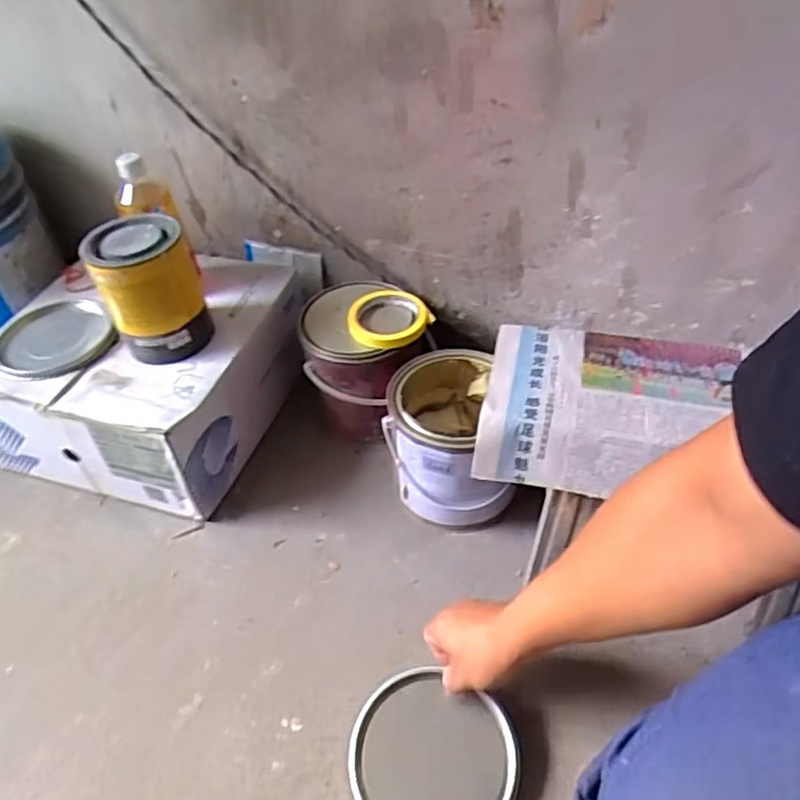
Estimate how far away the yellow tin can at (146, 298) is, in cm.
76.9
